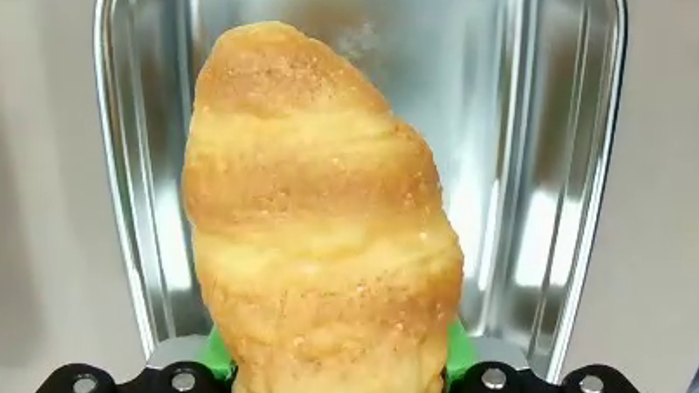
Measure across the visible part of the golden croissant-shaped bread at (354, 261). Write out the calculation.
Physical size ≈ 4.6 cm
Opposite edges: (202, 293), (459, 240)
Size in the image = √((459 − 202)² + (293 − 240)²) = 262 px
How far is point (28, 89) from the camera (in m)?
0.200
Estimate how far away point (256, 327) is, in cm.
9.6
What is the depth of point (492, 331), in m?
0.224
